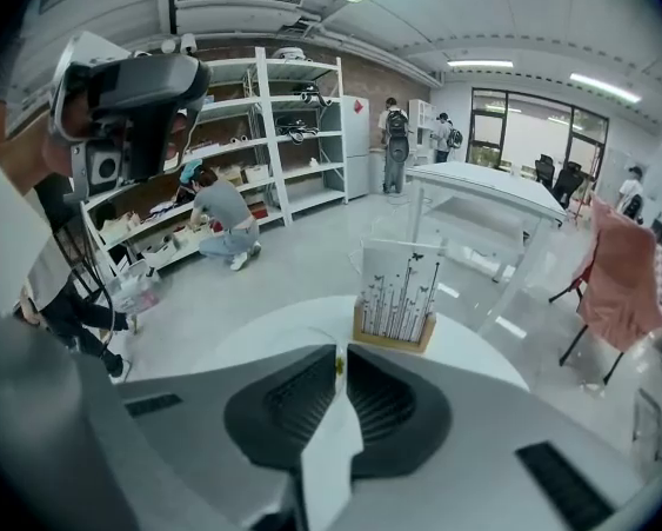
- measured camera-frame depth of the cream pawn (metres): cream pawn not visible
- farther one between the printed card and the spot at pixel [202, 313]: spot at pixel [202, 313]
